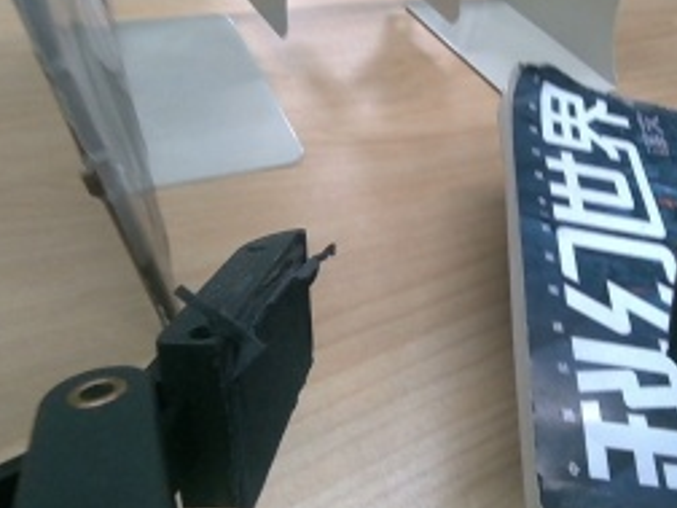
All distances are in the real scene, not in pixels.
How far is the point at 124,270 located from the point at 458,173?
15.3 centimetres

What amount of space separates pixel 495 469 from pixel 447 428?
20 mm

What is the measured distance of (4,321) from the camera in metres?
0.207

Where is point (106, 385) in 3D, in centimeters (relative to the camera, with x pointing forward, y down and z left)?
(7.1, 1.5, 2.6)

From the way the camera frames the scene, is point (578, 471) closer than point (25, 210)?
Yes

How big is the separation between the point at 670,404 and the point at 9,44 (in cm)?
33.2

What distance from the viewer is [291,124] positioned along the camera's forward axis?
29.1 centimetres

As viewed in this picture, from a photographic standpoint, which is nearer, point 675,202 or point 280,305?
point 280,305

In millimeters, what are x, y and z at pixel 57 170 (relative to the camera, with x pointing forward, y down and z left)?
(256, -34, 112)

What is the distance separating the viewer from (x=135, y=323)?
0.689 ft

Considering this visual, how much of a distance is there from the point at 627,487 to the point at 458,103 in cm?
24.1

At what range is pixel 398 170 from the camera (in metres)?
0.277

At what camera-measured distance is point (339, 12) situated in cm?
38.0

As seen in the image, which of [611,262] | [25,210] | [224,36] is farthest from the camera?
[224,36]

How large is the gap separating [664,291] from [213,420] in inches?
5.94

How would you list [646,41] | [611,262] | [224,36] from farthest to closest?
[646,41]
[224,36]
[611,262]

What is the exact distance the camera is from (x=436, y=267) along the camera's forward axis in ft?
0.782

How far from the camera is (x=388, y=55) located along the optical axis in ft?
1.145

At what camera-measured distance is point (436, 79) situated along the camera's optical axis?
338mm

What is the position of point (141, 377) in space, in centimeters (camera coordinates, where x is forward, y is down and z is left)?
(7.1, 1.4, 2.2)

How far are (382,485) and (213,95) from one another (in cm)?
20.6

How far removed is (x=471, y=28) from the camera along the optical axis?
1.261 ft

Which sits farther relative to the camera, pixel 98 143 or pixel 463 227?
pixel 463 227
